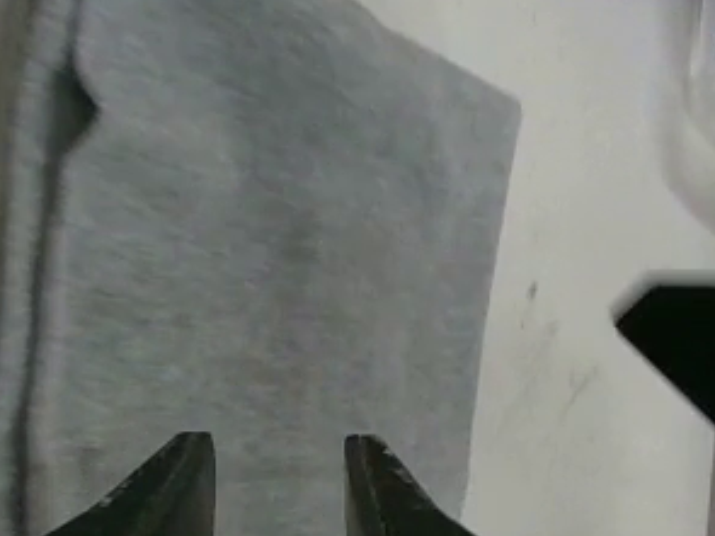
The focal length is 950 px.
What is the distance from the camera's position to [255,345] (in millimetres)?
248

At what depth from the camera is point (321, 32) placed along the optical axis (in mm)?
265

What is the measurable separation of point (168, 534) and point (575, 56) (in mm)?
408

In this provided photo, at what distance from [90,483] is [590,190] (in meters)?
0.352

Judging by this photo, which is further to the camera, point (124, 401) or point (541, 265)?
point (541, 265)

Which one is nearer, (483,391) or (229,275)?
(229,275)

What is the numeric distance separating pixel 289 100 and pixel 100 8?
0.066 metres

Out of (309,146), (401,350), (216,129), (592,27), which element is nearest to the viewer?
(216,129)

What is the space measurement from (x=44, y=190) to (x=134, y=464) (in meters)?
0.065

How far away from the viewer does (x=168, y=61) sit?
0.730ft

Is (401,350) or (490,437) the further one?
(490,437)

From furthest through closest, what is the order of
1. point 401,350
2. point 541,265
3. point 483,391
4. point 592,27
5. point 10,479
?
point 592,27
point 541,265
point 483,391
point 401,350
point 10,479

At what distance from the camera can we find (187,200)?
231mm

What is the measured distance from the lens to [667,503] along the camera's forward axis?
64.0 cm

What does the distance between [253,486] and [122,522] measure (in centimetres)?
14.4

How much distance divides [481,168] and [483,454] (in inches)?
4.94

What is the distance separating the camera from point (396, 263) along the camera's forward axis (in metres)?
0.300

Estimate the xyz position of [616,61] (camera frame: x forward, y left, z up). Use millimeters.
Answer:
(518, -136, 108)

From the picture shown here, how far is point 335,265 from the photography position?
0.900 feet

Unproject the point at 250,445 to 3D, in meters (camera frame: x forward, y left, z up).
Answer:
(0.243, 0.028, -0.046)

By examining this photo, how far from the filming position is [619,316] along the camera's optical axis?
0.192 meters

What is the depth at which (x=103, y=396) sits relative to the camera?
0.207m

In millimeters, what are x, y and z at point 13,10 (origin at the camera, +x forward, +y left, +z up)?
(201, 73, 54)
